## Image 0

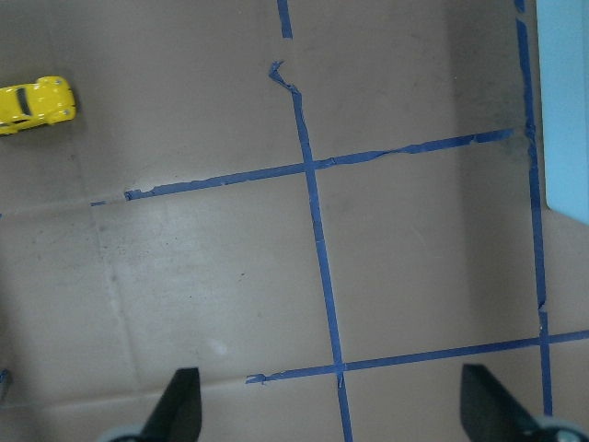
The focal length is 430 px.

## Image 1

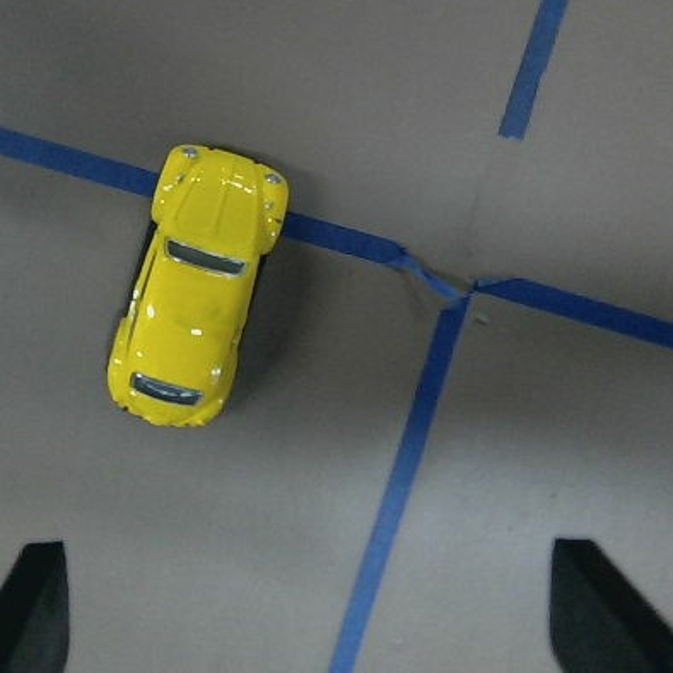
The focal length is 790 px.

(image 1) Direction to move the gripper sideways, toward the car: left.
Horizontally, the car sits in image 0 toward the left.
